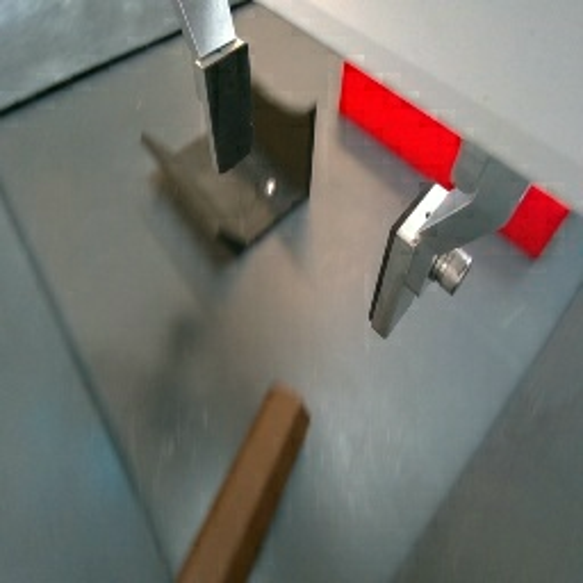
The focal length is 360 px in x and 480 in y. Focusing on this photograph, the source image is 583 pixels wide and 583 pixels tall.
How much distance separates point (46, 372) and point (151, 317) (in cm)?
7.4

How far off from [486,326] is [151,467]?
0.851 feet

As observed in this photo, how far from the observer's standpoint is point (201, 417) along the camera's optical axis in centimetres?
24.4

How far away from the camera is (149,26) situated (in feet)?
1.479

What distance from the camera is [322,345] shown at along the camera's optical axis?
27.1 cm

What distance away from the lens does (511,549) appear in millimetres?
174

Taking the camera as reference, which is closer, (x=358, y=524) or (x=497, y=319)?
(x=358, y=524)

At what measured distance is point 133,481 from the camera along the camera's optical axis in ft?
0.738

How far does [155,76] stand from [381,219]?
30.3cm

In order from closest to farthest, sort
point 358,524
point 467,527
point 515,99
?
point 515,99 < point 467,527 < point 358,524

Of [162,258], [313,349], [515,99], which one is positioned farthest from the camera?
[162,258]

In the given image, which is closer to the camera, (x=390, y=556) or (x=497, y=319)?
(x=390, y=556)

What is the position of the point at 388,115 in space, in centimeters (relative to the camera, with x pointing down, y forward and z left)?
(-13.3, 35.6, -10.4)

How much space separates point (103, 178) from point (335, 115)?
251mm

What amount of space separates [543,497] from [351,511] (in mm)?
102

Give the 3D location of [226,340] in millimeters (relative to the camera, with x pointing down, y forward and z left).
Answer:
(28, 271, 44)

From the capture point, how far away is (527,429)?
0.221 m

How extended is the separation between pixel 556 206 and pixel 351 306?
17.3 centimetres

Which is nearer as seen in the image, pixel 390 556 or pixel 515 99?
pixel 515 99

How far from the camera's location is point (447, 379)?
0.852 ft

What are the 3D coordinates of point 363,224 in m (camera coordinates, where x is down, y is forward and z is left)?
(-0.046, 0.326, -0.072)

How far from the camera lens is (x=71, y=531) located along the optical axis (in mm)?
179

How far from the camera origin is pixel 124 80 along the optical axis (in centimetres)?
42.4
